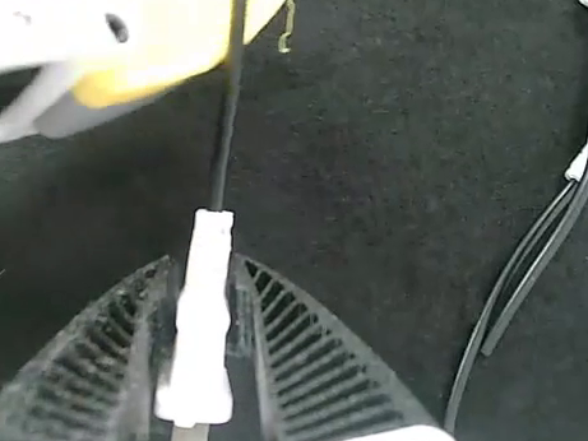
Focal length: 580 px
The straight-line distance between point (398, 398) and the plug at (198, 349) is 43 millimeters.
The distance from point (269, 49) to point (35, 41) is 126 millimeters.
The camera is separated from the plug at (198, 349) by 116 millimeters.
